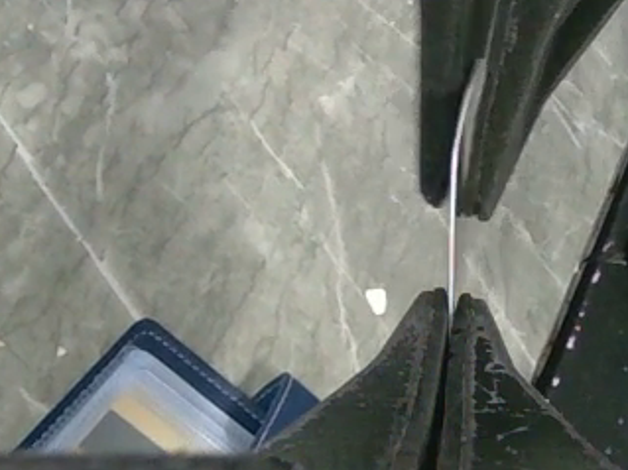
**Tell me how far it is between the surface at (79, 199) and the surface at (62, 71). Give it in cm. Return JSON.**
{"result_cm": 4.5}

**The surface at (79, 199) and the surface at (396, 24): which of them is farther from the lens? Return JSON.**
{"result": "surface at (396, 24)"}

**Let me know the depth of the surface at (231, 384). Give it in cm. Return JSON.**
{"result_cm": 28.0}

